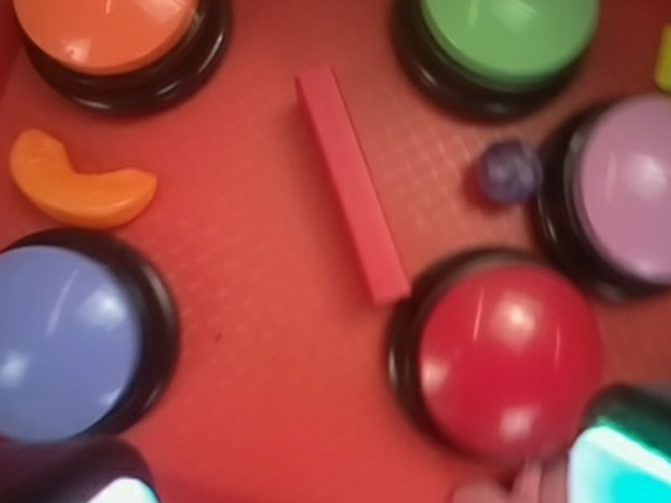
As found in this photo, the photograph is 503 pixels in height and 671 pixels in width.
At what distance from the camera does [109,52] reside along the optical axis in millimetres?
210

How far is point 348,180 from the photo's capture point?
0.692 ft

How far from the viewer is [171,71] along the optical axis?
0.221m

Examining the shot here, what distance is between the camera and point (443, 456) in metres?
0.221

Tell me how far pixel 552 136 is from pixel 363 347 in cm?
11.4

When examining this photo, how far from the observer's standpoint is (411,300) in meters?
0.212

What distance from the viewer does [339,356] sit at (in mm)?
225

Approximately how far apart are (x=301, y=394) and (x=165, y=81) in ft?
0.447

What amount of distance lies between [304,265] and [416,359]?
2.41 inches

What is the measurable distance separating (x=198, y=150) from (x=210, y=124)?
12 millimetres

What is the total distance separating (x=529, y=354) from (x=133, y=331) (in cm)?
14.2

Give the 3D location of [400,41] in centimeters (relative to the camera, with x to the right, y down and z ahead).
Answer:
(2.6, -8.5, 22.3)

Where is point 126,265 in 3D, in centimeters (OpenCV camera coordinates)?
(-7.9, 0.5, 21.3)

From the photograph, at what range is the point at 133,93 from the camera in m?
0.224

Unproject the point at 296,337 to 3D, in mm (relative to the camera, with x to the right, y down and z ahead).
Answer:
(-16, 35, 226)

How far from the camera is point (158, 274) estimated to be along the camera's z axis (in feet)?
0.734

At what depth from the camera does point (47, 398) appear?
19.4 cm

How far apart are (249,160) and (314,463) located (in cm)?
12.7
